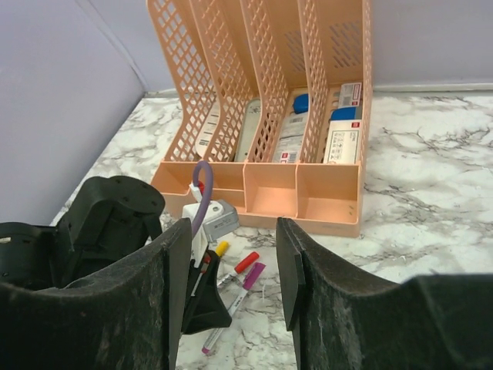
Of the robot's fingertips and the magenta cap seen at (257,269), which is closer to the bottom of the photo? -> The magenta cap seen at (257,269).
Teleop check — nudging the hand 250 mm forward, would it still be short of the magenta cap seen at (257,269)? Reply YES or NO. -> NO.
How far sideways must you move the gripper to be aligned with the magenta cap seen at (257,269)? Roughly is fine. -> Right 23 mm.
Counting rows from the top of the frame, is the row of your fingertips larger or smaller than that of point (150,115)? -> Larger.
